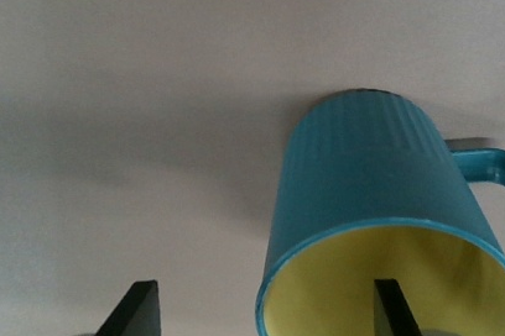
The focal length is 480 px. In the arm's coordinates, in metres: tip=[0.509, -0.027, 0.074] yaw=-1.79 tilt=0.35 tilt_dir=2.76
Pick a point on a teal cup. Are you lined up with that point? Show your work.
Teal cup: pixel (375, 204)
Spot straight below the gripper: (266, 297)
Offset right in the picture ≈ 0.034 m
Offset up in the picture ≈ 0.046 m
Picture right, in the arm's axes = (cos(yaw), sin(yaw)) = (cos(-1.79), sin(-1.79)) = (-0.217, -0.976)
Picture up, in the arm's axes = (-sin(yaw), cos(yaw)) = (0.976, -0.217)
Move = offset right · picture right + offset up · picture up = 0.034 · (-0.217, -0.976) + 0.046 · (0.976, -0.217) = (0.038, -0.043) m
Goal = tip + move = (0.509, -0.027) + (0.038, -0.043) = (0.547, -0.070) m
Length of the move = √(0.038² + (-0.043)²) = 0.057 m
Lined up (within 0.02 m)? 0.057 ≥ 0.02, so no
